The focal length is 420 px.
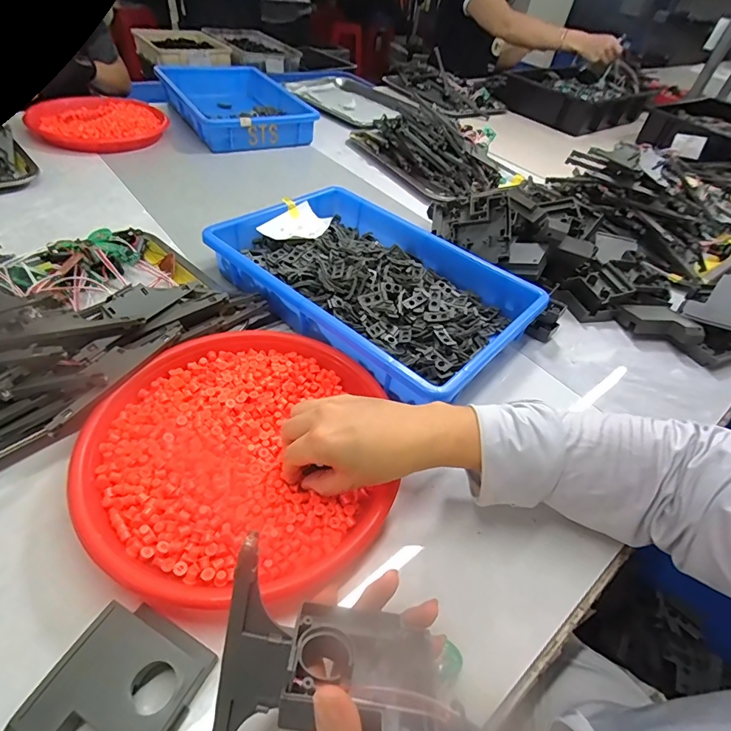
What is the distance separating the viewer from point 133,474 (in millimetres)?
326

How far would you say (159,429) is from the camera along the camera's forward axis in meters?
0.35

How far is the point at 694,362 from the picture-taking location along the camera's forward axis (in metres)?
0.54

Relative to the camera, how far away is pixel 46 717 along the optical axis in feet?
0.72

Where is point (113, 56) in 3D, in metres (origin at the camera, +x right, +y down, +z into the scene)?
(-0.647, -0.795, 1.070)

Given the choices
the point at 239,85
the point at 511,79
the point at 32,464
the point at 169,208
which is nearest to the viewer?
the point at 32,464

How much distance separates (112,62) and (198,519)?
129.4cm

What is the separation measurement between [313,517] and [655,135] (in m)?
1.58

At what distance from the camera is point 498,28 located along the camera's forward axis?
4.666 ft

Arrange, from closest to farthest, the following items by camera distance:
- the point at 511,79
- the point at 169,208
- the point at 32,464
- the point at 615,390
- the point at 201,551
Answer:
the point at 201,551, the point at 32,464, the point at 615,390, the point at 169,208, the point at 511,79

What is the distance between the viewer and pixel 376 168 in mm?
876

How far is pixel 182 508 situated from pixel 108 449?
8.3 centimetres

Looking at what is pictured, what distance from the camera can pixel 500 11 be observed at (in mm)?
1364

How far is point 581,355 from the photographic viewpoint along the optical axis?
20.85 inches

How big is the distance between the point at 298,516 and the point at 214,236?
13.74 inches

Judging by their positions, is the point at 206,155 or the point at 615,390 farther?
the point at 206,155

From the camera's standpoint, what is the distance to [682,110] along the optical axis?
4.476ft

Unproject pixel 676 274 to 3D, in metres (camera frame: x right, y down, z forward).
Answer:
(0.501, -0.147, 0.671)

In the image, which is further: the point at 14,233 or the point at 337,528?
the point at 14,233

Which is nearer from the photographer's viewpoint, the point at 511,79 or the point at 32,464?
the point at 32,464

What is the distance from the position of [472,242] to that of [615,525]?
0.39m

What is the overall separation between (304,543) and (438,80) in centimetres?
133.7

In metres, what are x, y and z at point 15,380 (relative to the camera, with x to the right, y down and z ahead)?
(-0.282, 0.012, 0.335)
